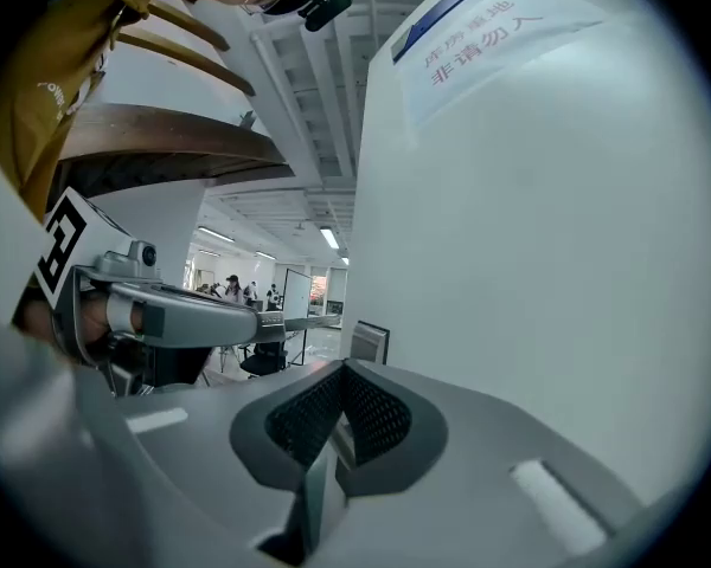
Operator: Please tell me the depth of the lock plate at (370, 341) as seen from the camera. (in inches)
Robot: 9.2
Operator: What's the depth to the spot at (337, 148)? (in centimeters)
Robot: 112.8
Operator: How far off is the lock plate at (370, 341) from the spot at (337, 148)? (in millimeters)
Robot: 1414
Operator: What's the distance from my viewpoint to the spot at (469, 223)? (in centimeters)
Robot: 14.2
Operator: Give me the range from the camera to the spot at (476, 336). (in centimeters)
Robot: 12.4
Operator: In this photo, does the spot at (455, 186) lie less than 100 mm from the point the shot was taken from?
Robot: no
